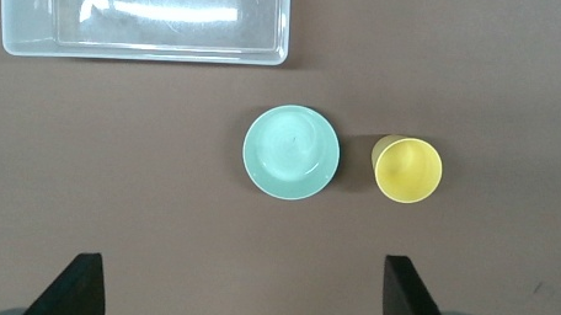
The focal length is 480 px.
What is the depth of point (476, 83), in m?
0.616
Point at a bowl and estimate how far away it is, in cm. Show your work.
Position in the image: (290, 151)
Endpoints: (242, 152), (340, 152)
Size in pixels = 340 - 242 = 98 px
Physical size ≈ 12.4 cm
Distance from the camera = focal length * physical size / size in pixels = 480 * 12.4 / 98 = 60.7 cm
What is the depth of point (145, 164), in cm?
63.7
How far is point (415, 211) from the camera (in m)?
0.634
